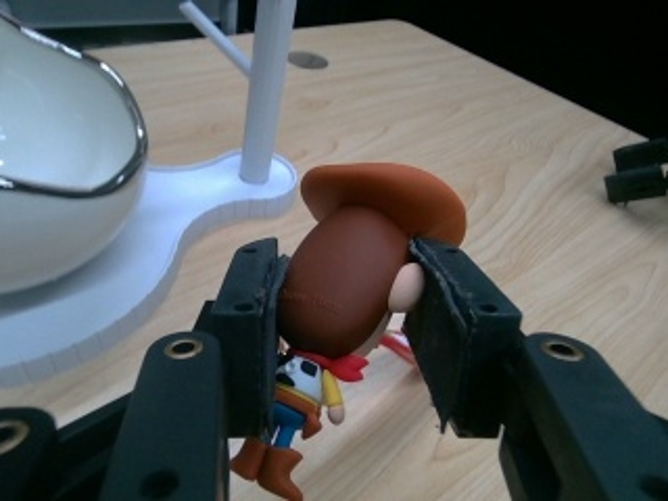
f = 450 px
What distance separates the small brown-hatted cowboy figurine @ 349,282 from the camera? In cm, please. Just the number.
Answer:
9.3
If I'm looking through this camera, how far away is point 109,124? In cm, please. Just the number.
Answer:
23.1
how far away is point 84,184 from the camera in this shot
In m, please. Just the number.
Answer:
0.244
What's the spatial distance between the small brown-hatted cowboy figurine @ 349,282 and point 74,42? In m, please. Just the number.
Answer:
2.320
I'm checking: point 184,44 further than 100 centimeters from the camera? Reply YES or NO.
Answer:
NO
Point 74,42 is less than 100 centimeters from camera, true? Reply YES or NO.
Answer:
NO
